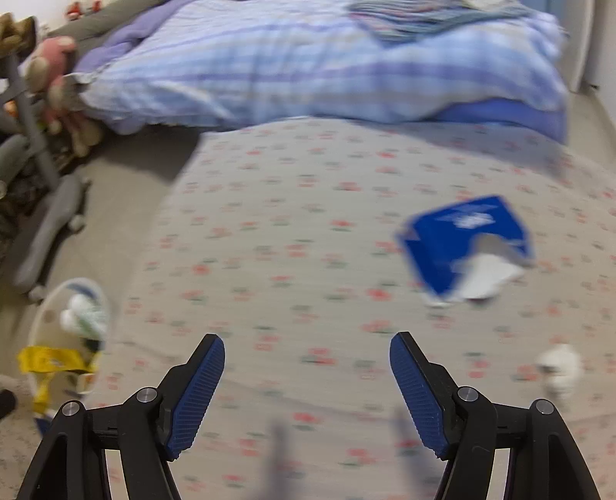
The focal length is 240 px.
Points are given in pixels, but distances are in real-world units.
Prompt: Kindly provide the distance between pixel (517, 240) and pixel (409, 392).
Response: 15.6 centimeters.

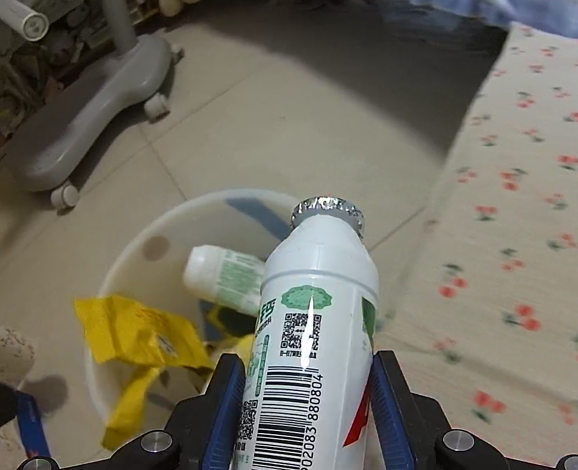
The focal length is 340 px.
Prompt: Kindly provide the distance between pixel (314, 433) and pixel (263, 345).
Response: 2.9 centimeters.

